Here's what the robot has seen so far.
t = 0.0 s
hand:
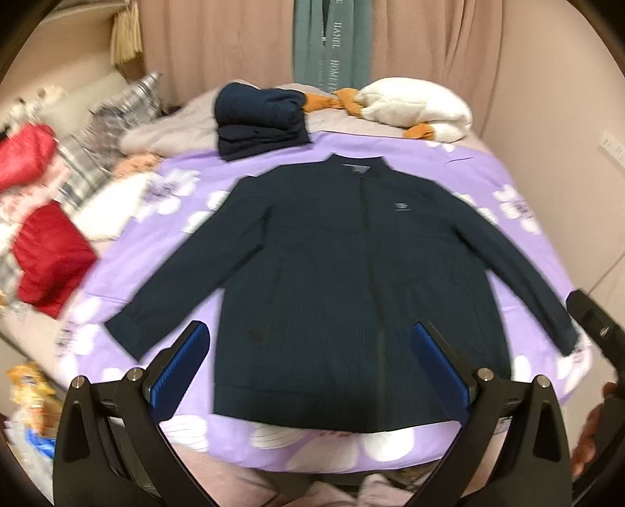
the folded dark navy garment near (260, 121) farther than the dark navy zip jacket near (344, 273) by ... 269 millimeters
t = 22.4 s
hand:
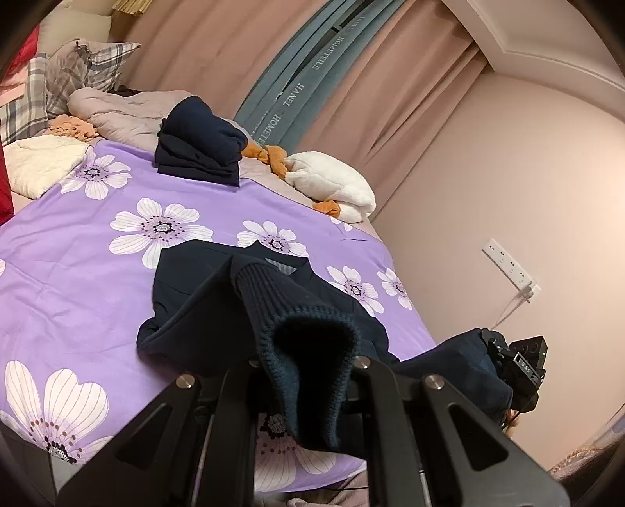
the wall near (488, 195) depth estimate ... 1114 millimeters
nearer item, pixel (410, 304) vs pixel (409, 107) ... Pixel (410, 304)
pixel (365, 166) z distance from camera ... 1616 millimeters
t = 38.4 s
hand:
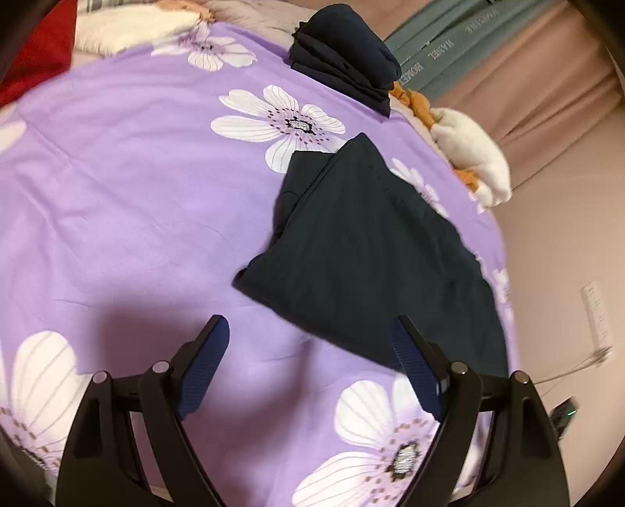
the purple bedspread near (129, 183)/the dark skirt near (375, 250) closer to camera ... The purple bedspread
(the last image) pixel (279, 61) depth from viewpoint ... 425 millimeters
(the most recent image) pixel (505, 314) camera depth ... 589 millimeters
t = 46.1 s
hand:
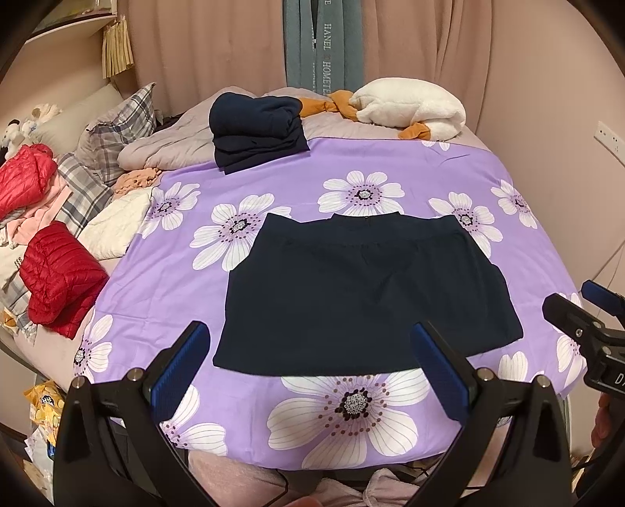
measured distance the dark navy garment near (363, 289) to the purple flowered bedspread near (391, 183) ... 394 millimeters
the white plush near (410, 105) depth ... 702 millimeters
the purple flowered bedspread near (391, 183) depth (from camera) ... 655 millimeters
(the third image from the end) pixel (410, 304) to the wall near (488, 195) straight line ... 866 millimeters
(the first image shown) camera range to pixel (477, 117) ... 1121 millimeters
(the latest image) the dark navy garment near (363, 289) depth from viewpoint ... 401 millimeters
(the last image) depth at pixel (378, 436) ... 262 millimeters
